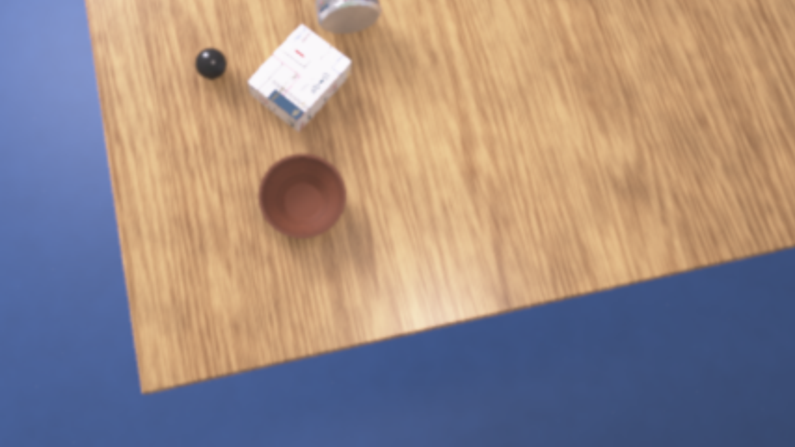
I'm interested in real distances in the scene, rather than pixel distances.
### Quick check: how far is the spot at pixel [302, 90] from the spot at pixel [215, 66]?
12.1 centimetres

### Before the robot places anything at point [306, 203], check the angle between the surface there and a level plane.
0°

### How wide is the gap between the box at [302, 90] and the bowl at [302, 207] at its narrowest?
4.1 centimetres

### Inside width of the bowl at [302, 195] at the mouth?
10.1 centimetres

